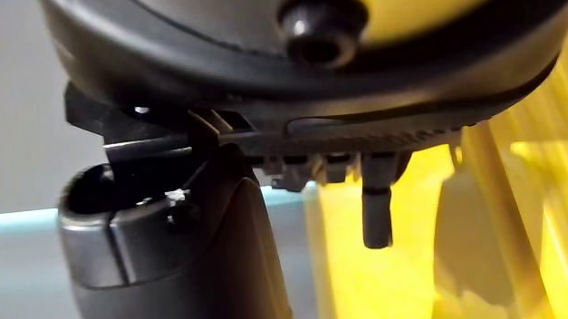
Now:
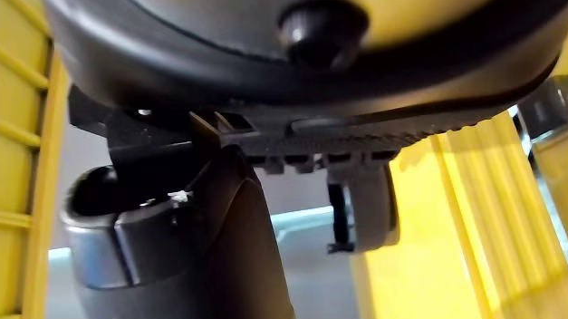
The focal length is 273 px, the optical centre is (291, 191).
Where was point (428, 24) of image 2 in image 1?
moved
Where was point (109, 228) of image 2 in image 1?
on the gripper
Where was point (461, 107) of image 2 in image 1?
on the gripper
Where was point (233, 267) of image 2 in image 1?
on the gripper
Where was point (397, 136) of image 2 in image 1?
on the gripper
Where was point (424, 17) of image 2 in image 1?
moved
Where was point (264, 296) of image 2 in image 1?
on the gripper
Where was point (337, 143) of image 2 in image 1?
on the gripper
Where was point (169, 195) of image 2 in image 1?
on the gripper
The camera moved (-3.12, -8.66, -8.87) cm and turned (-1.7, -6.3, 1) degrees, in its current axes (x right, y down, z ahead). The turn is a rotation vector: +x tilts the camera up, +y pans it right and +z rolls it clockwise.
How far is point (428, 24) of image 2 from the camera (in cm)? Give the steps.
In image 1: it moved, so can't triangulate
Depth ≈ 5.0 cm
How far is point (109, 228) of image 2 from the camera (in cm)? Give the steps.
In image 1: it moves with the camera, so can't triangulate
Depth ≈ 4.9 cm
